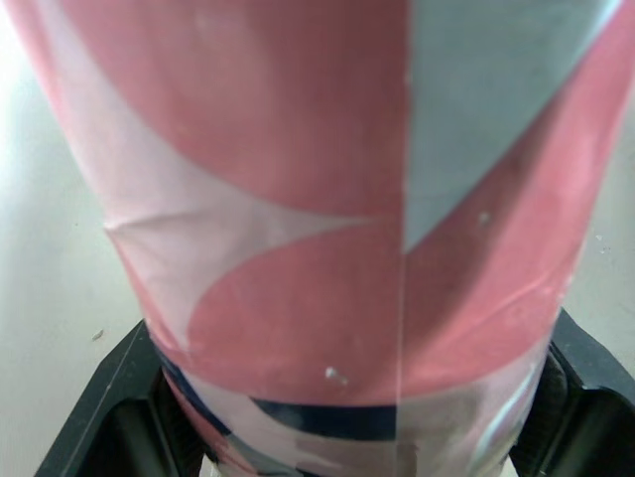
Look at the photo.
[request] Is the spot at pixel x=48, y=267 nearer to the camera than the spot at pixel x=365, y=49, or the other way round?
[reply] the spot at pixel x=365, y=49
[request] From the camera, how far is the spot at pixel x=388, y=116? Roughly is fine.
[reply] 2 in
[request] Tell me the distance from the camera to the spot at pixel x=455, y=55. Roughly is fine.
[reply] 2 in
